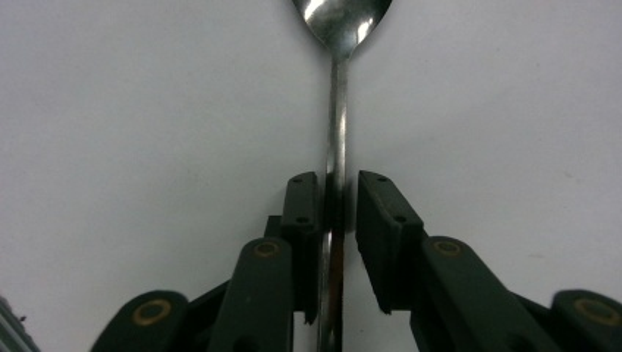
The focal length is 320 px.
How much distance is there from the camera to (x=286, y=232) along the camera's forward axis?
72mm

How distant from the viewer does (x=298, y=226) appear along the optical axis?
0.234 ft

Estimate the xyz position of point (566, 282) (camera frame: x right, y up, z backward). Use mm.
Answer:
(99, -41, -122)

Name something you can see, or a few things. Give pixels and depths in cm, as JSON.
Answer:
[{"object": "spoon", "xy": [338, 147], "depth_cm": 10.7}]

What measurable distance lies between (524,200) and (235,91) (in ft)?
0.362

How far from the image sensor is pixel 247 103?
0.344 ft

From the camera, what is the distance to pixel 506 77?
0.362 feet

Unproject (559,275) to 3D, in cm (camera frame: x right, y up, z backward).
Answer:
(9.6, -3.8, -12.1)

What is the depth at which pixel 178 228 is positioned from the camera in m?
0.108

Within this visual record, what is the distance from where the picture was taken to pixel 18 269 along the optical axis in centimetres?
10.6

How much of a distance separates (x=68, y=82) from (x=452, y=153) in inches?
5.08

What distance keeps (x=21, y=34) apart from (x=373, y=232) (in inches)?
4.75

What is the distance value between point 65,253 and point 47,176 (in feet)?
0.085

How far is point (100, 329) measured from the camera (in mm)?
110

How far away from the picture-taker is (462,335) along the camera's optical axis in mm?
49
